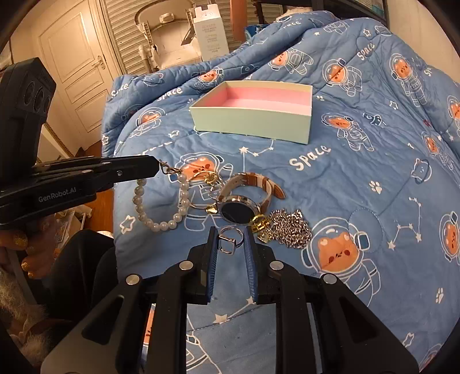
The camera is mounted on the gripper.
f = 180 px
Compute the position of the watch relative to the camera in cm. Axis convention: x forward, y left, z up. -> (17.1, -0.9, -2.3)
